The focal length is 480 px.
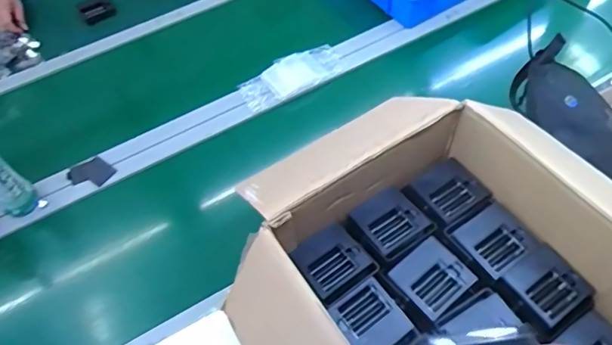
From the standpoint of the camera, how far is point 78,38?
1216mm

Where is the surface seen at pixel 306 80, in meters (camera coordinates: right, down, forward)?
(0.001, -0.193, 1.005)

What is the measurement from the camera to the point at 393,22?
3.624 ft

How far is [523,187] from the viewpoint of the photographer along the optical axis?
66.9 centimetres

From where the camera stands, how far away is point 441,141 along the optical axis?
0.70 m

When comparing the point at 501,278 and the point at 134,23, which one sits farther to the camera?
the point at 134,23

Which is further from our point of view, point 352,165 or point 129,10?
point 129,10

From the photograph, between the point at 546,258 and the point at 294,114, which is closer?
the point at 546,258

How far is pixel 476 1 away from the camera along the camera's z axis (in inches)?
44.12

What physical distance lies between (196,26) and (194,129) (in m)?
0.35

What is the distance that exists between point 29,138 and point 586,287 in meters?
1.14

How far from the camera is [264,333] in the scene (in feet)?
1.91

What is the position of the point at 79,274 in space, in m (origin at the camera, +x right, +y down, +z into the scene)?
(-0.715, 0.321, 1.509)

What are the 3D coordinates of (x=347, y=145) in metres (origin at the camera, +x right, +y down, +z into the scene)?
(0.058, -0.037, 0.663)

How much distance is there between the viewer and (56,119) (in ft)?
3.66

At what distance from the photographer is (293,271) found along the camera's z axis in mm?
546

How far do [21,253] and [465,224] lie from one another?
0.84 meters

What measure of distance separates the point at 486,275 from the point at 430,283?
75 millimetres

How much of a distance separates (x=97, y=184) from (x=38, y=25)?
0.62 m

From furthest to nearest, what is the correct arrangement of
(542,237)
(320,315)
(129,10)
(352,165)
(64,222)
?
(129,10) > (64,222) > (542,237) > (352,165) > (320,315)

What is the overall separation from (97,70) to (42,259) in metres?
0.46

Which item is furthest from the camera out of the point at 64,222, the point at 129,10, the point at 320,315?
the point at 129,10

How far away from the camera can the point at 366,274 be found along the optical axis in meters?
0.63
